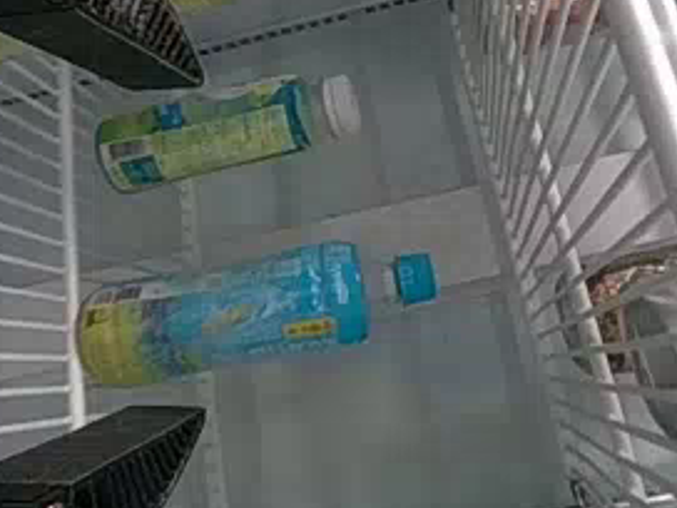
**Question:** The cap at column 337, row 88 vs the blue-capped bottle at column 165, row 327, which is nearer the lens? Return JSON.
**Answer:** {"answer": "blue-capped bottle"}

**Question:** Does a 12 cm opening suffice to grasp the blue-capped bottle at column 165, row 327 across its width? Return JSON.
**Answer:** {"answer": true}

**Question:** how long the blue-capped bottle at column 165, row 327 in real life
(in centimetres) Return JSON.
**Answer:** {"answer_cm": 20.5}

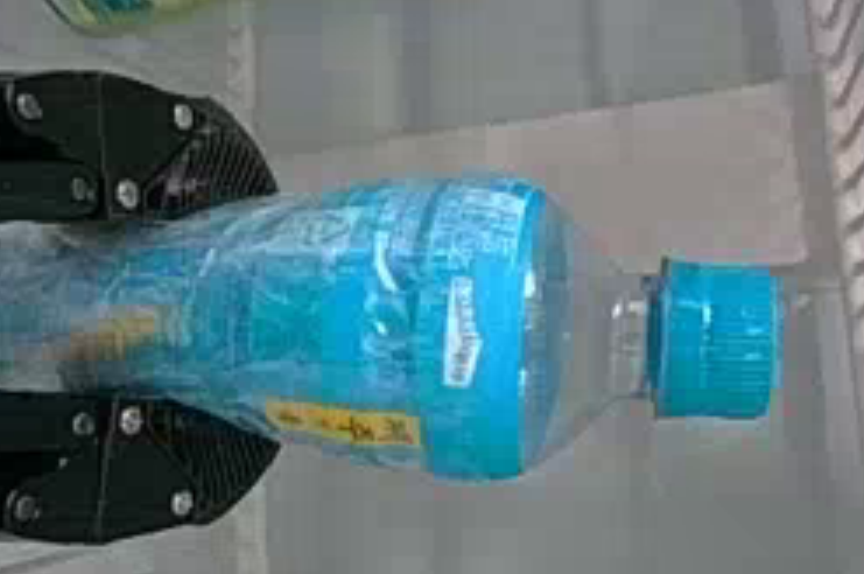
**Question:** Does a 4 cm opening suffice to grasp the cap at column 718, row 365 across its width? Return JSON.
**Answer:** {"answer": true}

